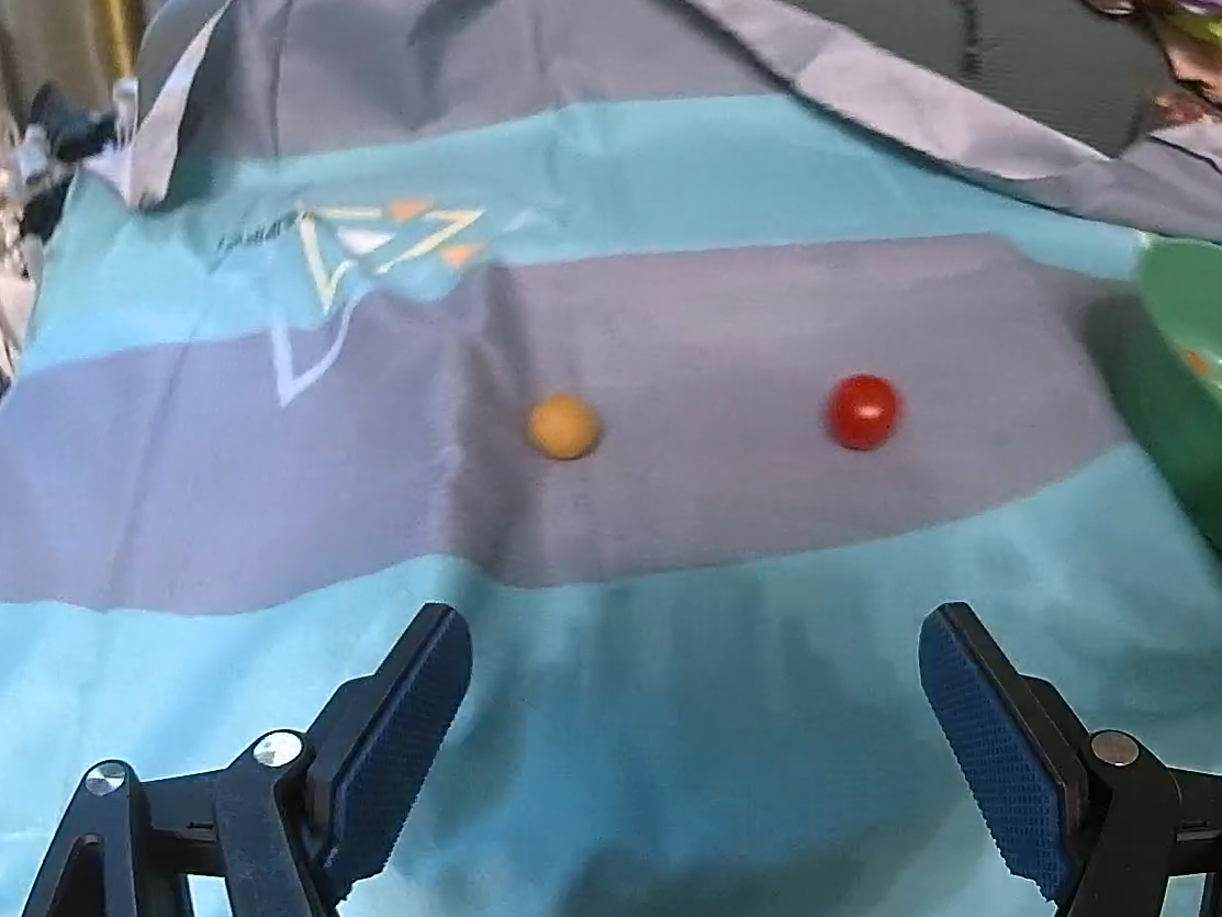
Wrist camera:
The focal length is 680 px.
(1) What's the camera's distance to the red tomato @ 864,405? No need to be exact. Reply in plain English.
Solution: The red tomato @ 864,405 is at a depth of 0.27 m.
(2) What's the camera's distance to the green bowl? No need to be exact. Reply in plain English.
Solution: The green bowl is at a depth of 0.33 m.
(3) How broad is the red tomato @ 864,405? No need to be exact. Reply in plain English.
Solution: The width across the red tomato @ 864,405 works out to 0.03 m.
